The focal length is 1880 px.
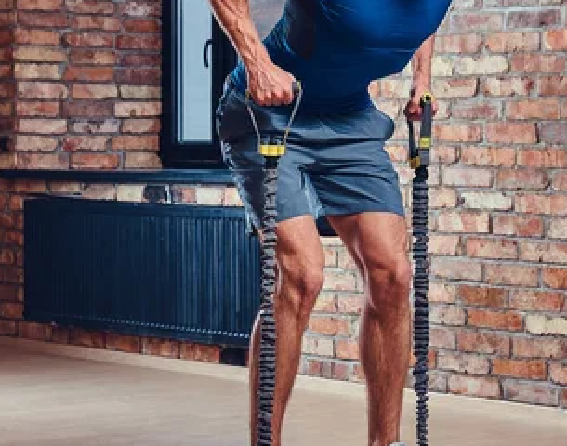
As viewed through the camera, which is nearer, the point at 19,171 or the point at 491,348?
the point at 491,348

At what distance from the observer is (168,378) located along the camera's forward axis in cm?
673

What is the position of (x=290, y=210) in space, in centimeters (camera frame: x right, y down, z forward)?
(2, -3, 410)

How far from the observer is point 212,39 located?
307 inches

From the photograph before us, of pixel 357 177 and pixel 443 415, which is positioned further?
pixel 443 415

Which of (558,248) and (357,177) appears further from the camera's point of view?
(558,248)

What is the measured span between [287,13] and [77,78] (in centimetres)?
376

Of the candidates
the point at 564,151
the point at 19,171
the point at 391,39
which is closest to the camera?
the point at 391,39

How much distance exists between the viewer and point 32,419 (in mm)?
5698

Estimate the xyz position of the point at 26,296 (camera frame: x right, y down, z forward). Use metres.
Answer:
(-1.03, 0.29, 7.62)

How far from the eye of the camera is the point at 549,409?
219 inches

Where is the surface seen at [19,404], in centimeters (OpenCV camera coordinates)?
(-84, 58, 603)

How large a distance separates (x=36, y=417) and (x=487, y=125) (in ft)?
5.36

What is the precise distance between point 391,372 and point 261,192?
511 mm

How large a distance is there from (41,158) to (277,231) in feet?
12.2

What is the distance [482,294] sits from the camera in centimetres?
576

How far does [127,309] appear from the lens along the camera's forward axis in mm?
7201

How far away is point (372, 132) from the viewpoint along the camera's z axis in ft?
14.0

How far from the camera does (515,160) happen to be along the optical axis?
566 cm

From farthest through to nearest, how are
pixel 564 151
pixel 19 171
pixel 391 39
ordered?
pixel 19 171
pixel 564 151
pixel 391 39

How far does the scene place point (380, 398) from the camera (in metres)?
4.26

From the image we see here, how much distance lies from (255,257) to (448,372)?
3.37 ft

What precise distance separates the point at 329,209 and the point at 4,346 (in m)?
3.73
